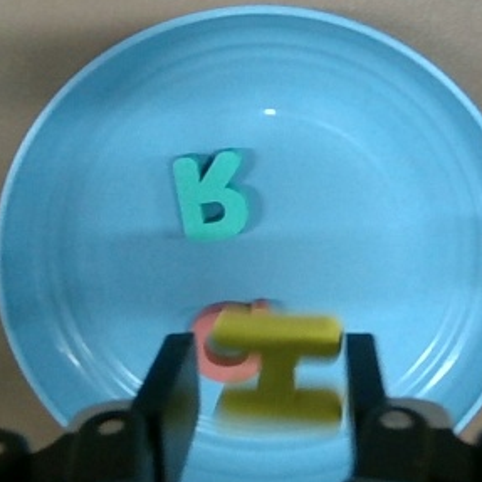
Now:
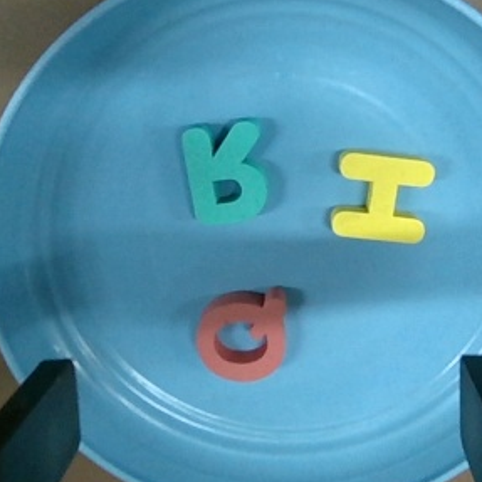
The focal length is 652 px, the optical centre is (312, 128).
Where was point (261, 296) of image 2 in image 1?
[247, 306]
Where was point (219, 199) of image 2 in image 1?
[205, 219]
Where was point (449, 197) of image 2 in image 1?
[406, 215]
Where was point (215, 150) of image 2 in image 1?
[202, 176]
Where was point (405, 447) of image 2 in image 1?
hidden
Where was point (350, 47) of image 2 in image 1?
[318, 87]
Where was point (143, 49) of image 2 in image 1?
[140, 90]
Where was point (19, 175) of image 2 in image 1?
[33, 199]
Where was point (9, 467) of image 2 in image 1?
on the gripper
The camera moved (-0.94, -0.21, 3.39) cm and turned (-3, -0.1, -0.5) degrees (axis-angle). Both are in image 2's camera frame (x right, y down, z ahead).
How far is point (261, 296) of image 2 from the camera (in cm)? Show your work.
Same point in image 1: (247, 306)
Lens distortion: small
Without the rotation = (247, 306) rotated by (3, 0.1, 0.5) degrees = (248, 269)
Parallax in y = 269 − 296 = -27 px
Pixels from centre = 269 − 128 = 141 px
Depth = (focal length × move down − pixels from centre × move ahead) ÷ parallax = (652 × (-0.21) − 141 × 3.39) ÷ (-27) = (-136.92 − 477.99) ÷ (-27) = -614.91 ÷ (-27) = 22.8 cm
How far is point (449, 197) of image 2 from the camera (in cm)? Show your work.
Same point in image 1: (406, 215)
Lens distortion: small
Without the rotation = (406, 215) rotated by (3, 0.1, 0.5) degrees = (406, 181)
Parallax in x = 406 − 449 = -43 px
Pixels from centre = 406 − 312 = 94 px
Depth = (focal length × move right − pixels from centre × move ahead) ÷ parallax = (652 × (-0.94) − 94 × 3.39) ÷ (-43) = (-612.88 − 318.66) ÷ (-43) = -931.54 ÷ (-43) = 21.7 cm
